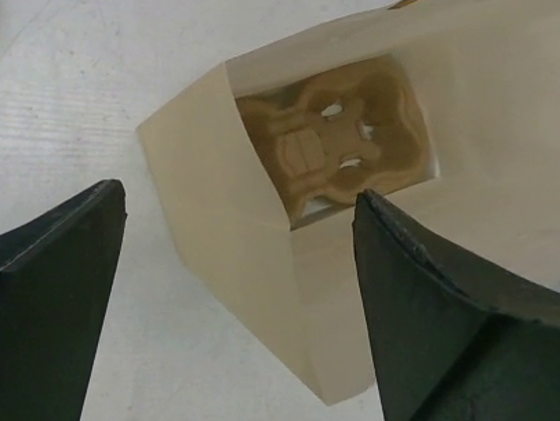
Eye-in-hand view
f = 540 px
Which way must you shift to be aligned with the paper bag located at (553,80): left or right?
right
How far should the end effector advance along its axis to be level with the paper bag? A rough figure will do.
approximately 5 inches
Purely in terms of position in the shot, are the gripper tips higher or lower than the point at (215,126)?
lower
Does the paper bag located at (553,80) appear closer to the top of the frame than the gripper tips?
yes
